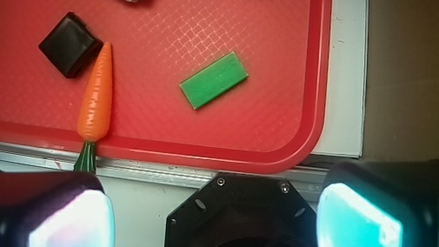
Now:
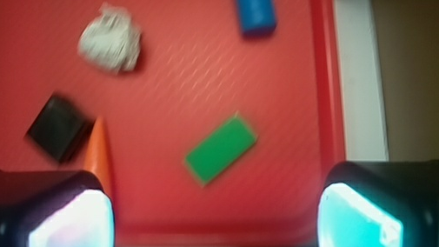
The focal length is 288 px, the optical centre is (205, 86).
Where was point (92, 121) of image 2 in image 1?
[101, 43]
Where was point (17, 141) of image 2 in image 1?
[31, 51]
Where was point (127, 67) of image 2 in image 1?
out of view
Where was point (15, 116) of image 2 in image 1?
[30, 31]
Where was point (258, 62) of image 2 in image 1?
[258, 10]
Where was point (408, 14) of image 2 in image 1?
out of view
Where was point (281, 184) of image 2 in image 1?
[264, 121]
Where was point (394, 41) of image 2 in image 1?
[382, 6]
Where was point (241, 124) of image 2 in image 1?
[235, 61]
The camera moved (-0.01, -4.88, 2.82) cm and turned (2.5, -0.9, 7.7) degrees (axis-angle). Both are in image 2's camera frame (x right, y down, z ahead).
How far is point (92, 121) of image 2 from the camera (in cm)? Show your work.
In image 1: (101, 43)
Lens distortion: small
Corrected for the turn = (101, 43) rotated by (-2.5, 0.9, -7.7) degrees = (103, 70)
Parallax in y = 70 − 121 = -51 px
Pixels from centre = 70 − 86 = -16 px
Depth = (focal length × move down − pixels from centre × move ahead) ÷ parallax = (288 × (-4.88) − (-16) × 2.82) ÷ (-51) = (-1405.44 − (-45.12)) ÷ (-51) = -1360.32 ÷ (-51) = 26.7 cm
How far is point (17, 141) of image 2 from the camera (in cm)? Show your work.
In image 1: (31, 51)
Lens distortion: too large to triangulate
Depth ≈ 26.8 cm
